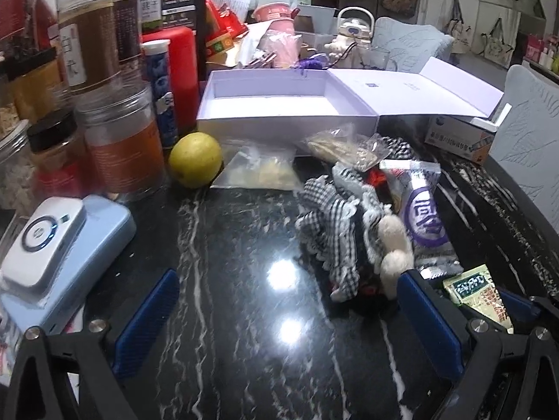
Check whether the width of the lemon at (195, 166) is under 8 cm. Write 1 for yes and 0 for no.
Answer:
1
